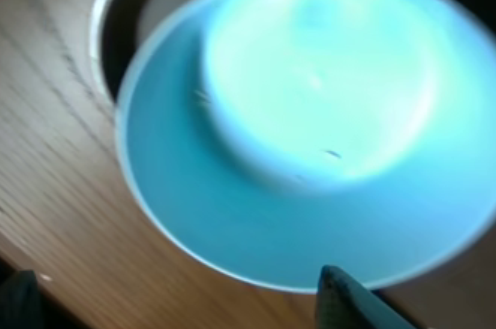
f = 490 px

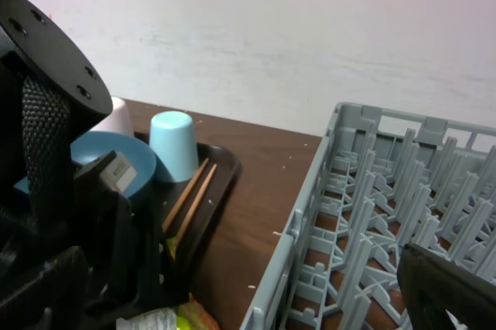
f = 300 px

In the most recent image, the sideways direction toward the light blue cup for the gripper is left.
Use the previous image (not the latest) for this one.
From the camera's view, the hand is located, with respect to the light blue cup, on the left.
